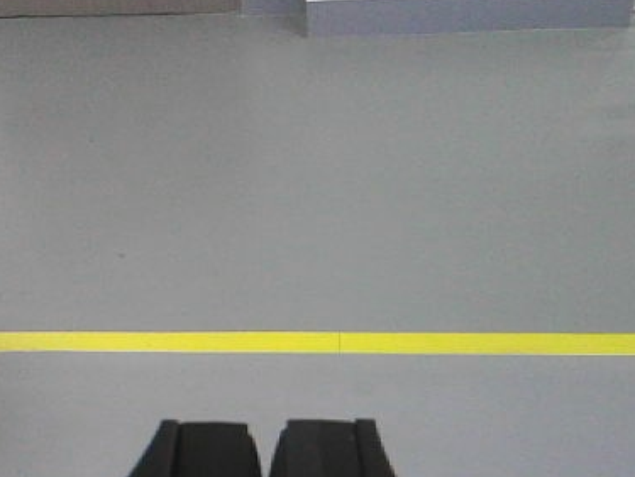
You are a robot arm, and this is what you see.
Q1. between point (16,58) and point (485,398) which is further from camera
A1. point (16,58)

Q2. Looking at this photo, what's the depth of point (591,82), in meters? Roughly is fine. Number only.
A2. 2.3

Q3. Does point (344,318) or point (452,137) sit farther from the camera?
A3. point (452,137)

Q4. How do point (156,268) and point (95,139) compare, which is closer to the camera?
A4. point (156,268)

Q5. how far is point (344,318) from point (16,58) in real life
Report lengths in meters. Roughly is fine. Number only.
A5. 1.6

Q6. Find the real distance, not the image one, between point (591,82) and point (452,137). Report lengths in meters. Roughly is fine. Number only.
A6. 0.5

